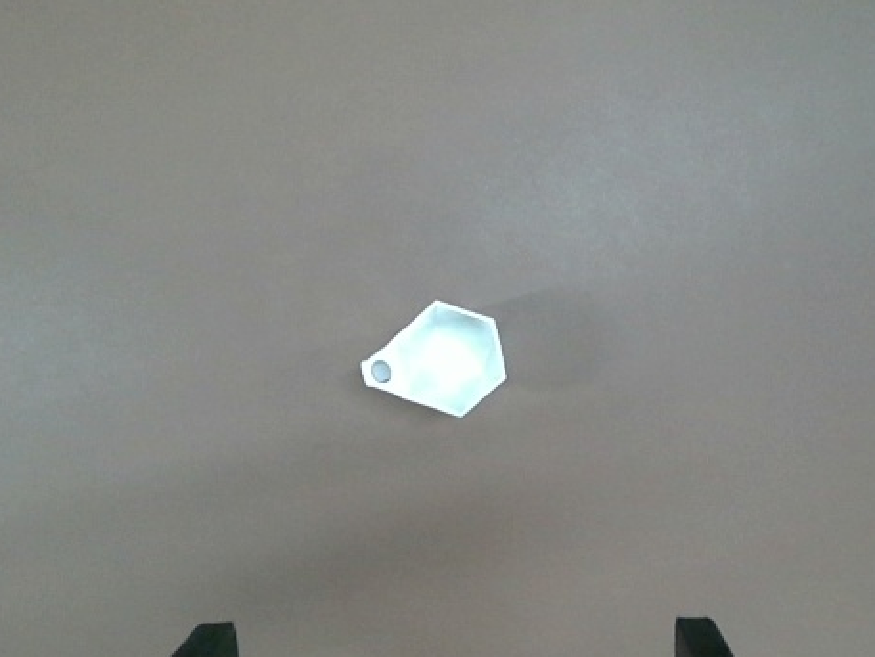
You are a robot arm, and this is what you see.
true width of the cup near (443, 361) (centimetres) ... 10.6
lens-to-cup near (443, 361) distance (centimetres) ... 64.7
